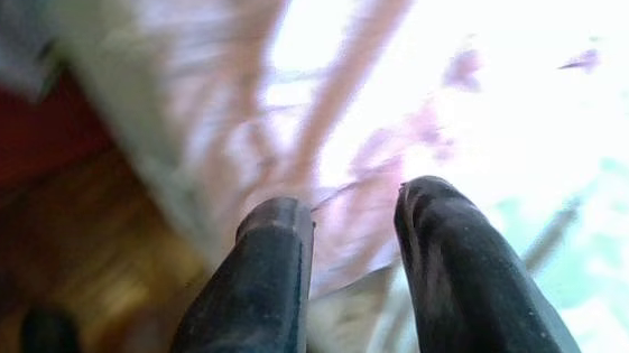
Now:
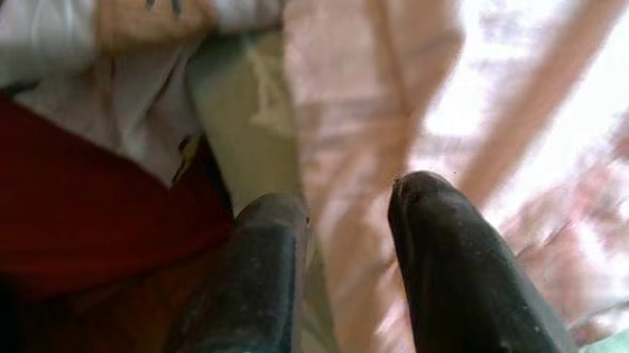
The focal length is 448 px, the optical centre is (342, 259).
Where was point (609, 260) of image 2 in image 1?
hidden
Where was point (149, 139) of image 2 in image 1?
[1, 49]
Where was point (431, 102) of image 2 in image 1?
[274, 32]
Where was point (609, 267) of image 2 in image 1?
hidden
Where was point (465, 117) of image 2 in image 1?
[308, 46]
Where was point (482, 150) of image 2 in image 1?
[326, 79]
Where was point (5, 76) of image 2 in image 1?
out of view
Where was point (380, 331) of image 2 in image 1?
hidden
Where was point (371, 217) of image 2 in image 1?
[234, 146]
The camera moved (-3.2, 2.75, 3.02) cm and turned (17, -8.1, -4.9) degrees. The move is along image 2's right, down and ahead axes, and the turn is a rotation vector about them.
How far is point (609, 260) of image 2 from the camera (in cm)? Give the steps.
In image 1: hidden, so can't triangulate
Depth by eye ≈ 17.2 cm
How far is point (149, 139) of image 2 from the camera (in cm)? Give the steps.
In image 1: (1, 49)
Lens distortion: small
Without the rotation = (1, 49) rotated by (-17, 8.1, 4.9) degrees = (126, 185)
Shift in y = 185 - 139 = 46 px
Pixels from centre = 185 - 259 = -74 px
Depth = (focal length · move down - pixels from centre · move ahead) / shift = (448 · 2.75 - (-74) · 3.02) / 46 = (1232 - (-223.48)) / 46 = 1455.48 / 46 = 31.6 cm
